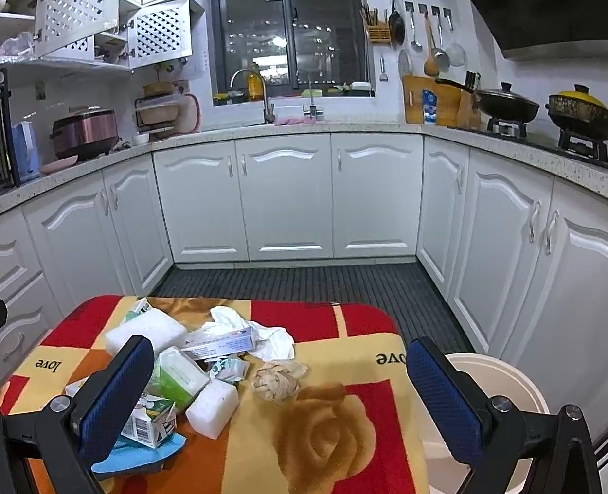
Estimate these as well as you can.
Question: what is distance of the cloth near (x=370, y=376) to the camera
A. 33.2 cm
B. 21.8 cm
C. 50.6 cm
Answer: A.

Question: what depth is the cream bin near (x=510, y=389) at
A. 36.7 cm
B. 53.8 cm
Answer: A.

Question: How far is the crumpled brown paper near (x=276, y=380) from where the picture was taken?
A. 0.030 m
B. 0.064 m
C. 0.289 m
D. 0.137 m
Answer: C.

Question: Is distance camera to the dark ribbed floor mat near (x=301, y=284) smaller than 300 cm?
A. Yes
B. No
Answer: A.

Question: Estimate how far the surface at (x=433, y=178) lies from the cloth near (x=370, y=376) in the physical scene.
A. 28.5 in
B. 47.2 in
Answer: B.

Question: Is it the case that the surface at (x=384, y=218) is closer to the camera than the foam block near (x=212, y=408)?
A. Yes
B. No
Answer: B.

